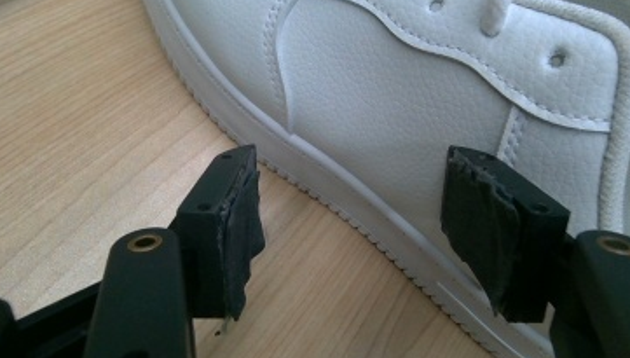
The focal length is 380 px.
Q: What's nearer the camera in this picture, point (437, 355) or point (482, 128)?
A: point (482, 128)
Q: depth from camera for point (444, 259)
Report lengths in centimeters.
A: 11.3
Q: So is point (505, 355) further from the camera than 20 cm, would you say? (yes/no)
A: no
Q: Find the depth of point (61, 170). Report lengths in centimeters.
A: 13.9
Q: In the actual world, point (437, 355) is how far from point (609, 215) in centimeters?
A: 9.1
Q: Is point (410, 236) or point (609, 215) the nearer one?
A: point (609, 215)
Q: Estimate how far point (482, 128) lies from point (410, 236) in the physical scene. Report lengths in centimeters.
A: 4.7
